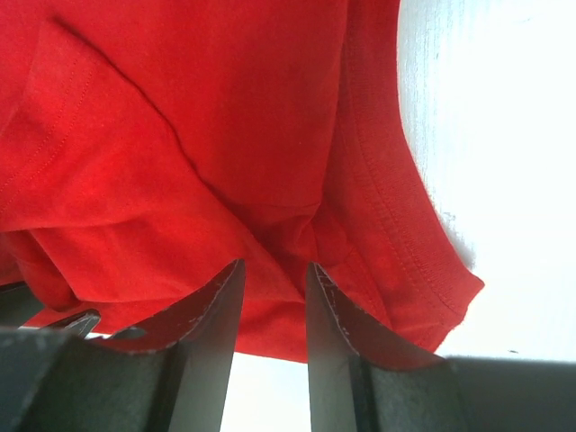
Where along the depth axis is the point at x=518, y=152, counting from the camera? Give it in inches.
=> 5.2in
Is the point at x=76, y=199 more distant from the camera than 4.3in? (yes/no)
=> yes
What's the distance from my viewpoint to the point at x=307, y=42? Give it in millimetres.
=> 123mm
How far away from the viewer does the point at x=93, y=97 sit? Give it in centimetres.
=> 14.7cm
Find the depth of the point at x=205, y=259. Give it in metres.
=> 0.172m
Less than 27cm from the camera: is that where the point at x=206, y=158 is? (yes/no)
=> yes
